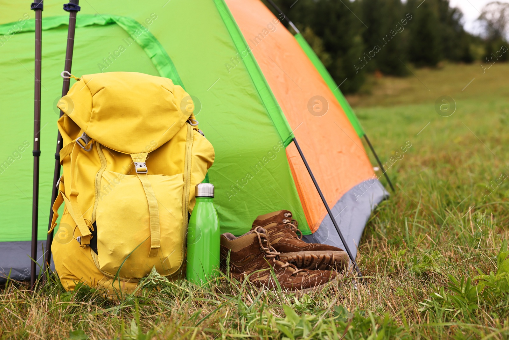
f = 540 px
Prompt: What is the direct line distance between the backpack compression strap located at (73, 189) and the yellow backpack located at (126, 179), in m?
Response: distance from the backpack compression strap located at (73, 189) to the yellow backpack located at (126, 179) is roughly 0.13 m

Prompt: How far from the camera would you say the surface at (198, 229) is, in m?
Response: The z-distance from the camera to the surface at (198, 229) is 1.32 m.

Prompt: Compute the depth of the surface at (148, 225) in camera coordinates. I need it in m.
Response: The camera is separated from the surface at (148, 225) by 1.27 m.

